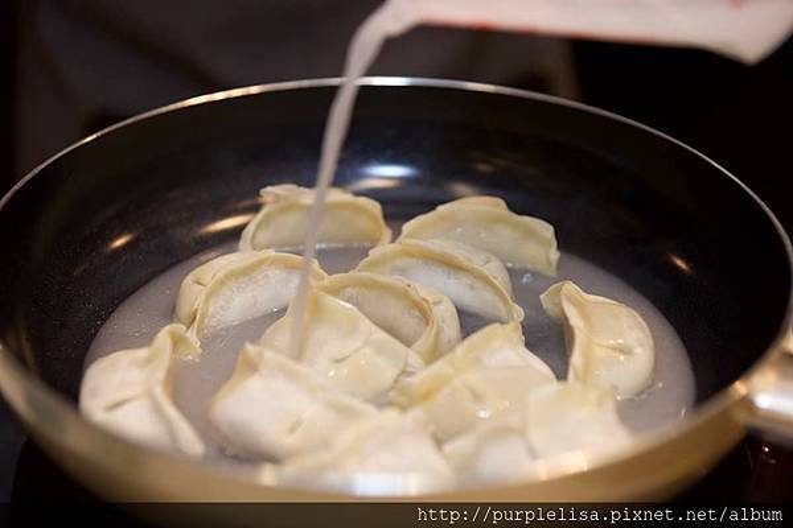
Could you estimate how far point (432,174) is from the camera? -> approximately 903 millimeters
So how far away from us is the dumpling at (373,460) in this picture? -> approximately 622 millimeters
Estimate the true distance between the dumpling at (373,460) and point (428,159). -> approximately 321 millimeters
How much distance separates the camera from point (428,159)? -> approximately 906 millimeters
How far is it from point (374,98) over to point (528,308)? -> approximately 183 millimeters
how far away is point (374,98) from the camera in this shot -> approximately 903 millimeters
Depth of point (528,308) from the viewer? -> approximately 803 millimeters
